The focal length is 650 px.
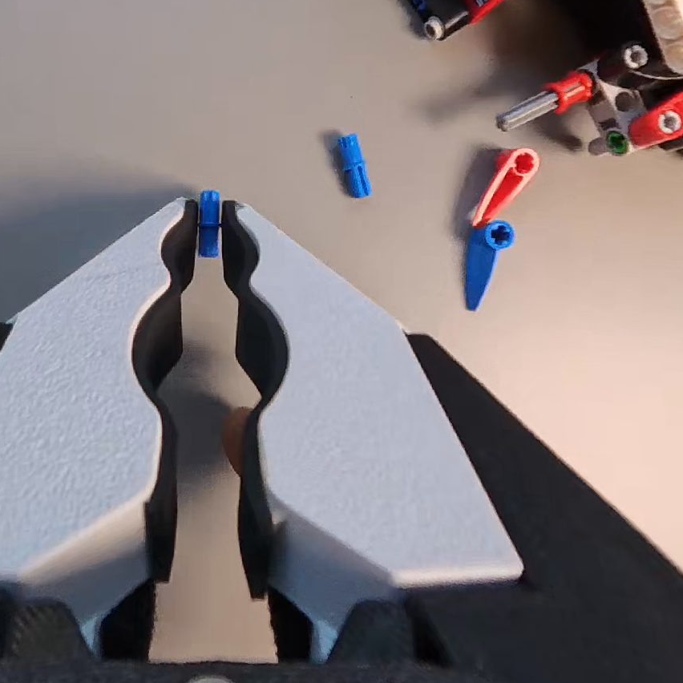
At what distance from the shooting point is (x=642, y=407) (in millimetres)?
187

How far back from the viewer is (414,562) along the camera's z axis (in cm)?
7.0

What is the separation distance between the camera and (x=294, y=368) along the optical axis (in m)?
0.090

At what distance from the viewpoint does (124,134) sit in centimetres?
14.5

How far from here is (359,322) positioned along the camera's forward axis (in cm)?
10.0
